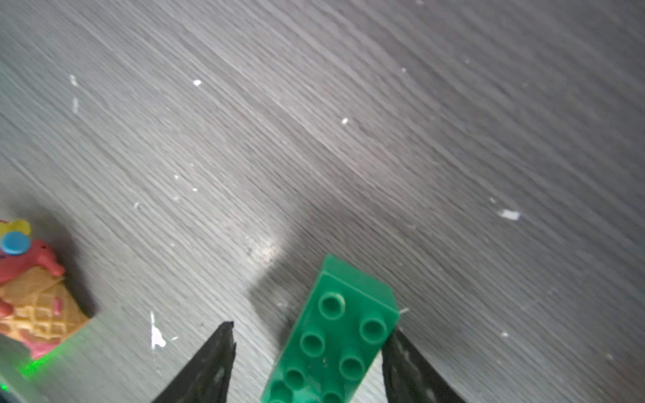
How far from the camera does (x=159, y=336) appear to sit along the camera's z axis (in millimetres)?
124

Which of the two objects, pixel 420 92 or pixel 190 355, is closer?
pixel 420 92

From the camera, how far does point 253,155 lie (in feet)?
0.332

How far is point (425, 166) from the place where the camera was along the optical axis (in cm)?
9.0

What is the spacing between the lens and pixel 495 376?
9.5cm

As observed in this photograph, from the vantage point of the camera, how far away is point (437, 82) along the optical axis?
0.085m

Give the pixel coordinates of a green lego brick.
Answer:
(334,342)

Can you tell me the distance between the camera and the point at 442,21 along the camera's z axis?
0.270 feet

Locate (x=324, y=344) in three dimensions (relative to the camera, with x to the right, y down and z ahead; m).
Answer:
(0.005, 0.047, 0.080)

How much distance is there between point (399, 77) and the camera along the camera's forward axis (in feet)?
0.286

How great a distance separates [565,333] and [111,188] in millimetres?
213

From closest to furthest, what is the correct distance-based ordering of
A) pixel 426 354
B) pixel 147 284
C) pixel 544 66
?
pixel 544 66 → pixel 426 354 → pixel 147 284

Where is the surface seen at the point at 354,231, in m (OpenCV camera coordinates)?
(0.019, 0.011, 0.098)

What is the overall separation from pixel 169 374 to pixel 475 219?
17.1 cm

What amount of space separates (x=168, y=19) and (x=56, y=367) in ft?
0.664

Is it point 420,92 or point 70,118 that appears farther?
point 70,118

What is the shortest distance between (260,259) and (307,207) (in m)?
0.033

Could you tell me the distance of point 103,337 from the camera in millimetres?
131
